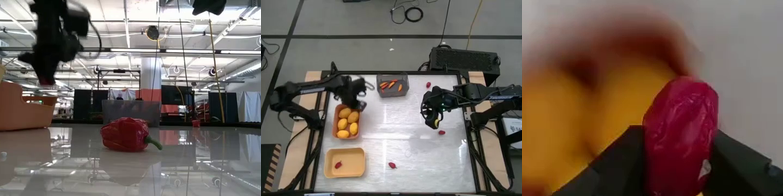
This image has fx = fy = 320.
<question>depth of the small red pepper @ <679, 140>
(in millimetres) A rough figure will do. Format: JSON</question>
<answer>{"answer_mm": 87}</answer>
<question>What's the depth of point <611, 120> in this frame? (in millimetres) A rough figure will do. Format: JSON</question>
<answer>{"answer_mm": 168}</answer>
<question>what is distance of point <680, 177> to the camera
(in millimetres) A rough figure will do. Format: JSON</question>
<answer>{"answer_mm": 90}</answer>
